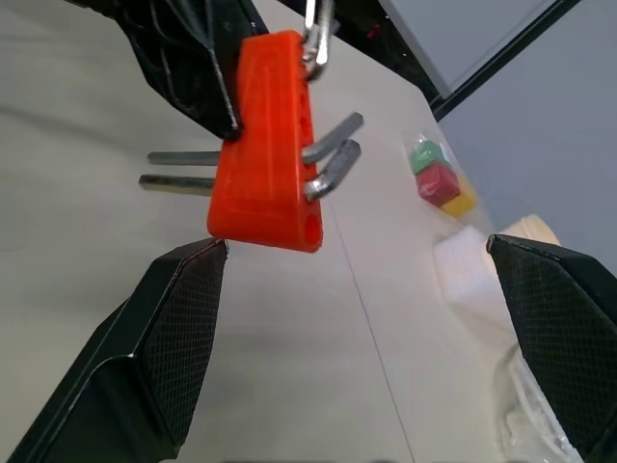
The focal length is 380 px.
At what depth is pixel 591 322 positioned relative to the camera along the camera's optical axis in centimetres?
6.5

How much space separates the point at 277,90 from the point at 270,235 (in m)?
0.039

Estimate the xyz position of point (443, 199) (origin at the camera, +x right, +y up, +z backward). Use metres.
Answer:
(0.197, 0.045, -0.536)

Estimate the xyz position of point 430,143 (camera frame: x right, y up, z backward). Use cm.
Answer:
(19.1, 13.3, -57.4)

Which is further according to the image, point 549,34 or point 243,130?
point 549,34

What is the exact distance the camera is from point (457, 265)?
434 mm

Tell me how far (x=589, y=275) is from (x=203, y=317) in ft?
0.253

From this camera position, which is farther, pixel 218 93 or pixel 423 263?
pixel 423 263

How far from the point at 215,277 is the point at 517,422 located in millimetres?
386

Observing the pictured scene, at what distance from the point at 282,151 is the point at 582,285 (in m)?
0.069

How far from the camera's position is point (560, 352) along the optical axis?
0.240ft

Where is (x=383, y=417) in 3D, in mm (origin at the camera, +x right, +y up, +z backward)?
(59, -141, -285)

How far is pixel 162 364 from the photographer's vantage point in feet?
0.209

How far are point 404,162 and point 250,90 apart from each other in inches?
19.72

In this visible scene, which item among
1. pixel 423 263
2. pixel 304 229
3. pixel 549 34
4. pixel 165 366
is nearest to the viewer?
pixel 165 366

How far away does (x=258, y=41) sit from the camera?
0.346ft

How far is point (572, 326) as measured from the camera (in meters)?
0.070

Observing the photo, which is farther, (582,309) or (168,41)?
(168,41)

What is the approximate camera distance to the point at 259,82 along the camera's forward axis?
0.102 meters

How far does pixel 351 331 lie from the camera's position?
1.029ft

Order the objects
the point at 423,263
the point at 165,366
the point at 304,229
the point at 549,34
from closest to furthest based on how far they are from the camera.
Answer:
the point at 165,366 → the point at 304,229 → the point at 423,263 → the point at 549,34

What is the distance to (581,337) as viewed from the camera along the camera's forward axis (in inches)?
2.64

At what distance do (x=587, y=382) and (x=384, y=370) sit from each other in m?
0.266
